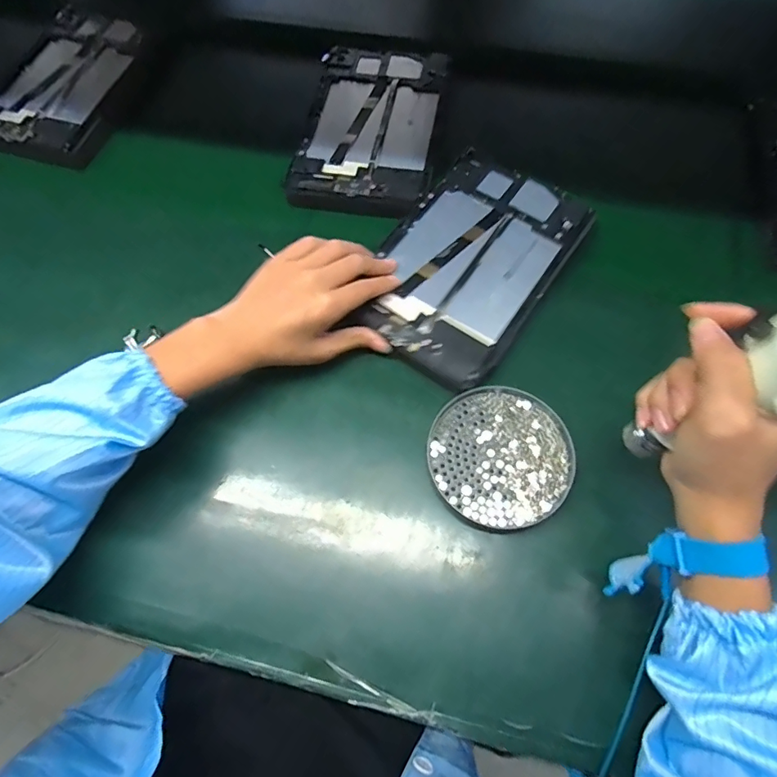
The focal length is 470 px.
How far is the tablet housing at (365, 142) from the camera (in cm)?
54.0
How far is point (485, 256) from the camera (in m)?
0.44
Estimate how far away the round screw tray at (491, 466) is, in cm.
37.9
